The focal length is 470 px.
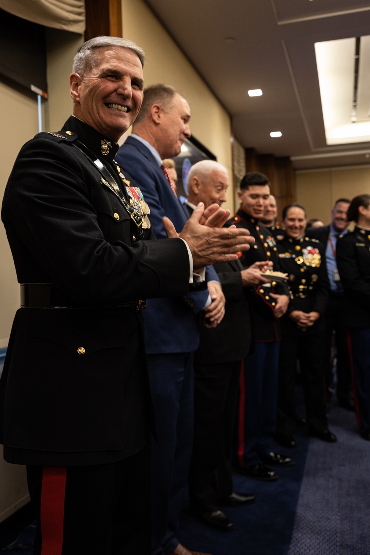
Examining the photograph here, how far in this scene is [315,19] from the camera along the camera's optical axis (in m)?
3.77

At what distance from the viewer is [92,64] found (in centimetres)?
112

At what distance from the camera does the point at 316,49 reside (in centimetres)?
479

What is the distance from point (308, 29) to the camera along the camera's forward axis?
396 cm

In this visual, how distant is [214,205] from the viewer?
1076mm

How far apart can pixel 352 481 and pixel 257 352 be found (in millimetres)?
825

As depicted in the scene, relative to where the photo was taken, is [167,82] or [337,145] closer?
[167,82]

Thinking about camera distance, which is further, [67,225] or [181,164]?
[181,164]

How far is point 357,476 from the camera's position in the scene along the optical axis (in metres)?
2.51

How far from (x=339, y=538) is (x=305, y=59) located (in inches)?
163

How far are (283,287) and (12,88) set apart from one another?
5.88ft

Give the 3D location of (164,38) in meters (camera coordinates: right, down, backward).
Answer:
(-0.16, -1.92, -3.77)

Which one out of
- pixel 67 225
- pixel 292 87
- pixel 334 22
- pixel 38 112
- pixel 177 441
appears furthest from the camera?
pixel 292 87

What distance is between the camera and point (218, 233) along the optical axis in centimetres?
104

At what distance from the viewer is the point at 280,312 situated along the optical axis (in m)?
2.63

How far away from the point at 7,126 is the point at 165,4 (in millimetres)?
1986

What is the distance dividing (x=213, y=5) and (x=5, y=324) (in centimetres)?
285

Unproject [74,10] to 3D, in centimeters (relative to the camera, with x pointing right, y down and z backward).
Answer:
(-56, -136, -240)

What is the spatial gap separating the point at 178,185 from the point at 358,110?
14.3 ft

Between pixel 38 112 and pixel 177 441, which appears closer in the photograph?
pixel 177 441

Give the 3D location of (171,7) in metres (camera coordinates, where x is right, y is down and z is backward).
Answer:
(-0.10, -2.01, -3.51)

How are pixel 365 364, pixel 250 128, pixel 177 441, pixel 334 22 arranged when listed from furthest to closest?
pixel 250 128 → pixel 334 22 → pixel 365 364 → pixel 177 441

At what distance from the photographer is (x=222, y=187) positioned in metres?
2.29
